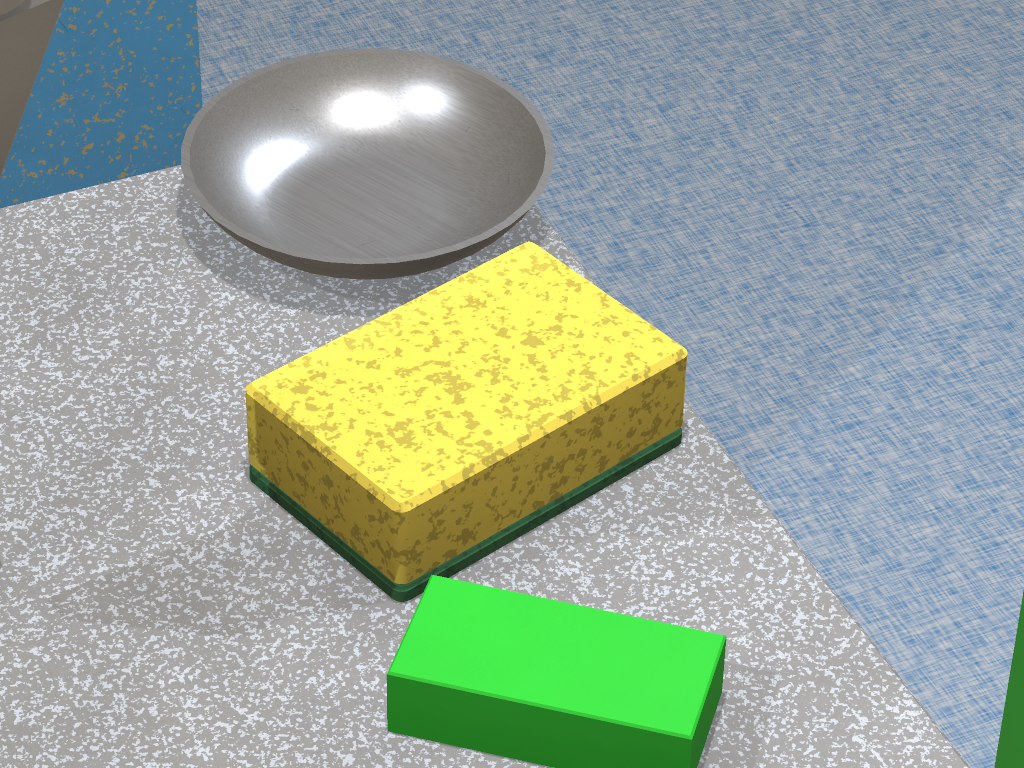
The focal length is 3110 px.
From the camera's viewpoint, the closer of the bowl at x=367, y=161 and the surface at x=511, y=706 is the surface at x=511, y=706.
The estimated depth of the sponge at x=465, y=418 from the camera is 0.908 meters.
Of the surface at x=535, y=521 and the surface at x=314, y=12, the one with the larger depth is the surface at x=314, y=12.
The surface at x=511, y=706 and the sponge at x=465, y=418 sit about 0.103 meters from each other.
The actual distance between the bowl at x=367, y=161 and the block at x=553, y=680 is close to 0.277 meters.
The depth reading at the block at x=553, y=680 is 0.845 meters.
